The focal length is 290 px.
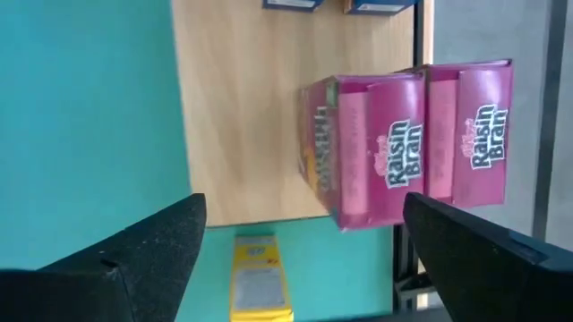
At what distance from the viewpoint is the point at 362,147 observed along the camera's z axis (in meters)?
0.14

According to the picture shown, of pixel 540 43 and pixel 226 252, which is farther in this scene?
pixel 540 43

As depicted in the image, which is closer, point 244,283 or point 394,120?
point 394,120

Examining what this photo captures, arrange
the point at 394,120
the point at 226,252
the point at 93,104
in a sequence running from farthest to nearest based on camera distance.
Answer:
the point at 226,252
the point at 93,104
the point at 394,120

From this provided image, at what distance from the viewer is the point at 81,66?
0.26m

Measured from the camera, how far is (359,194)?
0.15 metres

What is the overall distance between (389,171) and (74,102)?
0.924 feet

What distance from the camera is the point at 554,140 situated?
1219 millimetres

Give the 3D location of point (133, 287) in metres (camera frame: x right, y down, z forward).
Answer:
(-0.034, 0.028, 0.065)

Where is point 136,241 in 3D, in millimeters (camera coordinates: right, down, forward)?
(-36, 19, 69)

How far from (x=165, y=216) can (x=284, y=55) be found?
0.646 feet

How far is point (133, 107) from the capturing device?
0.28 metres

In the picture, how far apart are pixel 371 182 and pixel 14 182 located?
0.32m

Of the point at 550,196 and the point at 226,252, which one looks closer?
the point at 226,252

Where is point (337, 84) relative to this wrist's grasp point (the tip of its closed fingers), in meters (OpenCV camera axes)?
(0.013, -0.055, 0.029)

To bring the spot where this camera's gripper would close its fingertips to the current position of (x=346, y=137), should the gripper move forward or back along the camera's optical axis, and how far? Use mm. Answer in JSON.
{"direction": "forward", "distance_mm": 32}

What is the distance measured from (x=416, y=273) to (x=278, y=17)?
0.991ft

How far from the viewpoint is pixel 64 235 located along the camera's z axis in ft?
0.95

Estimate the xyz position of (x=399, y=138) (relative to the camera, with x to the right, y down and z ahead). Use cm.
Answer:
(5.5, -1.2, 14.4)

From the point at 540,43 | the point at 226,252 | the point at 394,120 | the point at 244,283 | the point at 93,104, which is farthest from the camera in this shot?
the point at 540,43

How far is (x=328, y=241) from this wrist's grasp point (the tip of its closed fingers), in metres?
0.23

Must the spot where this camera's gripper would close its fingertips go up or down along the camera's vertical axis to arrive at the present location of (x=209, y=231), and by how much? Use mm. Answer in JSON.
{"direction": "down", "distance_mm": 55}

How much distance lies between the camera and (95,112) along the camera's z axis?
27.2 centimetres

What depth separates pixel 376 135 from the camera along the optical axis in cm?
14.2

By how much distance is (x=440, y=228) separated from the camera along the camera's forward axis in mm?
87

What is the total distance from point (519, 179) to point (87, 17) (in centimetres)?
151.5

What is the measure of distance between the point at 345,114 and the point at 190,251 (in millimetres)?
90
